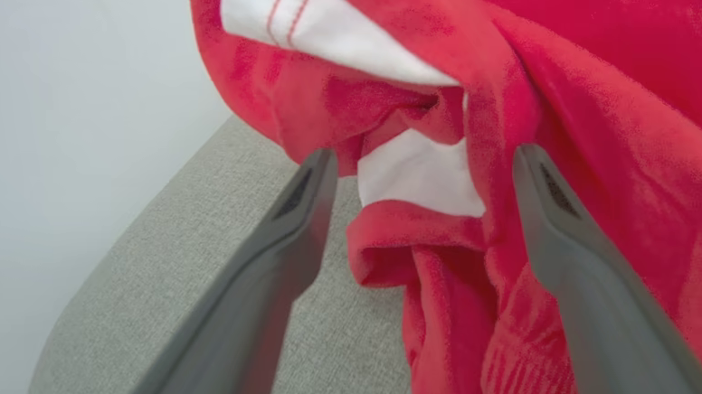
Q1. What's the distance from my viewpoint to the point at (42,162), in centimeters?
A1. around 37.2 centimeters

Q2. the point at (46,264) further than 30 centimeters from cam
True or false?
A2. true

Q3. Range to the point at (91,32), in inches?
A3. around 14.0 inches

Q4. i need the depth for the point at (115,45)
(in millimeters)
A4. around 370 millimeters

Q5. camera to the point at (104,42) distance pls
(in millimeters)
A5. around 364 millimeters

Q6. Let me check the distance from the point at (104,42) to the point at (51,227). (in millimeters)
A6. around 158 millimeters

